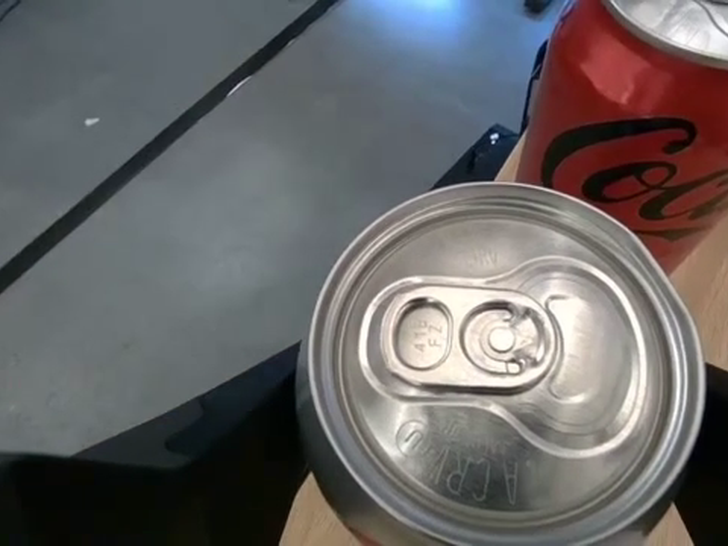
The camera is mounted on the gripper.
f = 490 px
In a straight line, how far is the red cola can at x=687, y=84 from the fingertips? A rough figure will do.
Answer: Something like 7 cm.
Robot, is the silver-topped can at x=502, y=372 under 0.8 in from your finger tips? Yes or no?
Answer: No
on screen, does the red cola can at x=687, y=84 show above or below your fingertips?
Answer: In the shot, the red cola can at x=687, y=84 is above the fingertips.
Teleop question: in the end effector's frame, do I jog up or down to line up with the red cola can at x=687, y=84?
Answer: Move up.
